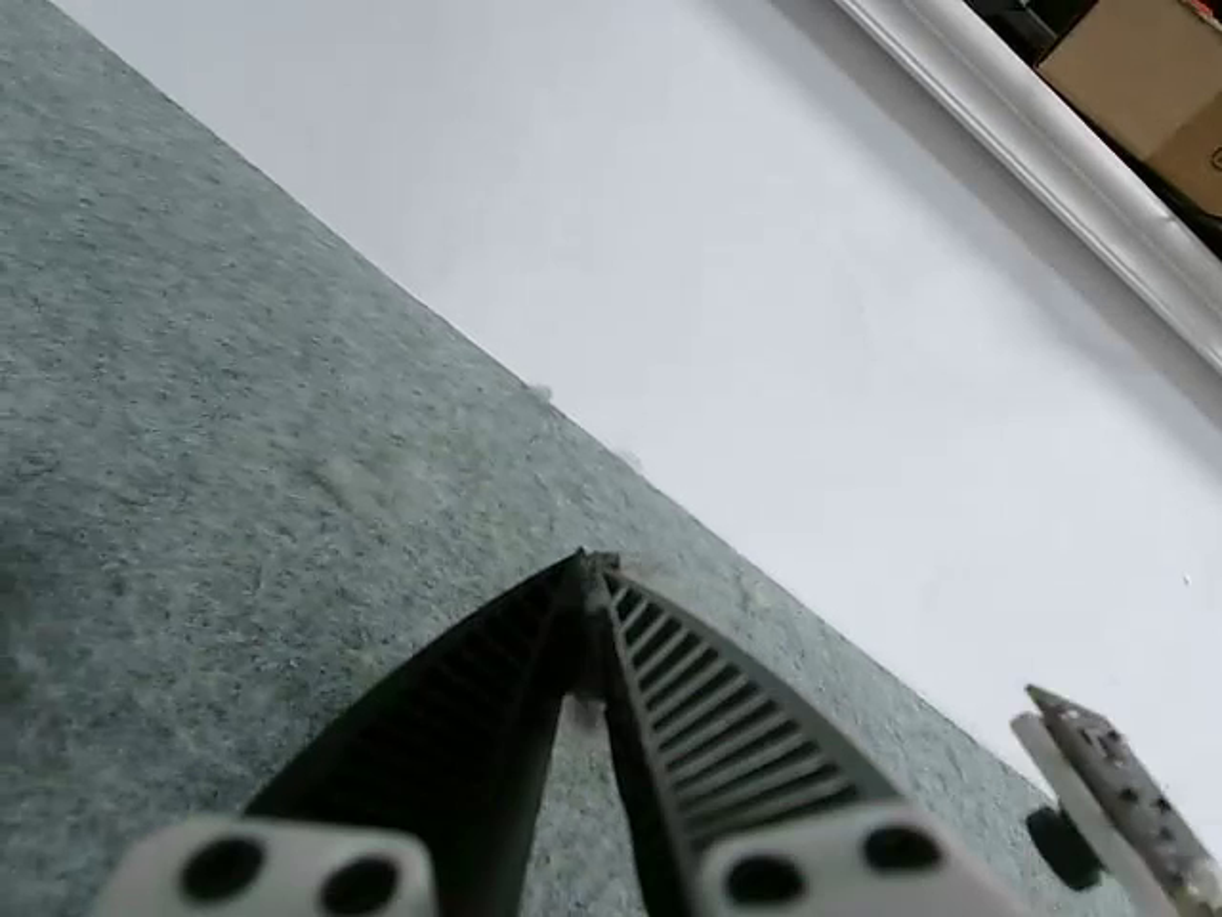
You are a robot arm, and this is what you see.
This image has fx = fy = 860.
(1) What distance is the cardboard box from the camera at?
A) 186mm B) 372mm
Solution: B)
